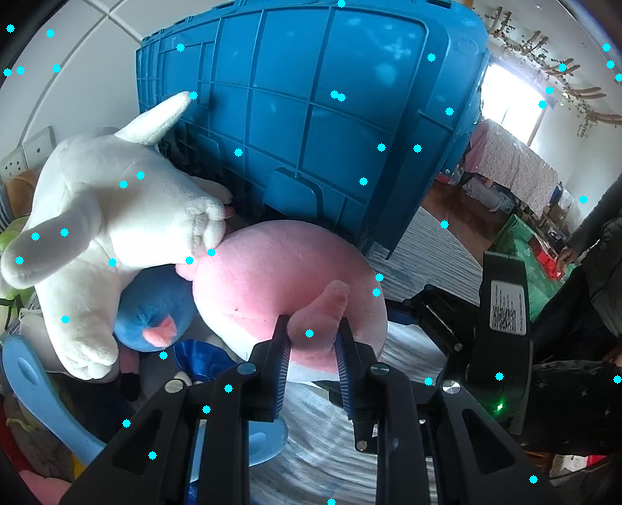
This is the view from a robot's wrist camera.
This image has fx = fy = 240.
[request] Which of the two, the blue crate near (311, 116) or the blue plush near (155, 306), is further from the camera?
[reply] the blue plush
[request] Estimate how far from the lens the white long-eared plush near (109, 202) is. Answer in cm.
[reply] 11 centimeters
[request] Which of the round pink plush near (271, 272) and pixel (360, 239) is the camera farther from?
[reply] pixel (360, 239)
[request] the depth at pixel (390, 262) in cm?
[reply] 36 centimeters
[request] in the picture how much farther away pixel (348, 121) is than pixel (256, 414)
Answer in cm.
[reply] 5 centimeters
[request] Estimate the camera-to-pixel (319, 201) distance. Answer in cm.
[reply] 17 centimeters
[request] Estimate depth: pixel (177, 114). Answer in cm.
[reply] 14 centimeters
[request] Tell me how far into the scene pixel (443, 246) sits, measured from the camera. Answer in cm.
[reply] 42 centimeters
